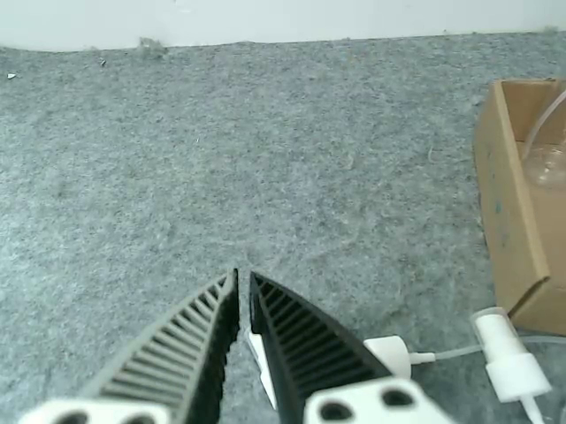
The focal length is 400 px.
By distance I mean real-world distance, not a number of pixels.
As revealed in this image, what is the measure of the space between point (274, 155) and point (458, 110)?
0.497ft

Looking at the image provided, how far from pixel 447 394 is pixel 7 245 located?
29.9 cm

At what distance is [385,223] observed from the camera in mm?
266

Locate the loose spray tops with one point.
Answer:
[499, 357]

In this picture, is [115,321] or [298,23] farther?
[298,23]

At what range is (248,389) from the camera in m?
0.21

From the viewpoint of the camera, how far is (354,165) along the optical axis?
11.71 inches

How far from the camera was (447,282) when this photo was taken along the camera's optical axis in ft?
0.77

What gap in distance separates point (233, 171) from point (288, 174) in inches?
1.72

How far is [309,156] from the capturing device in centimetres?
30.6

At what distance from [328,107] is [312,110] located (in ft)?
0.05

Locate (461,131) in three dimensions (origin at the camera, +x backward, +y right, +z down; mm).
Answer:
(-304, 136, -65)

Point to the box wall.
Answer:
(509, 204)

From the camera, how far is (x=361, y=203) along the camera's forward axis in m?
0.28

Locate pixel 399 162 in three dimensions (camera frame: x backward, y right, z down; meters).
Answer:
(-0.294, 0.086, -0.040)

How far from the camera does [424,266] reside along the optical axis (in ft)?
0.79

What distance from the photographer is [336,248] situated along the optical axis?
0.26m

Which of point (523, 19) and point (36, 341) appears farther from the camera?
point (523, 19)

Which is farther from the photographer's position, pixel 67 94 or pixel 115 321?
pixel 67 94
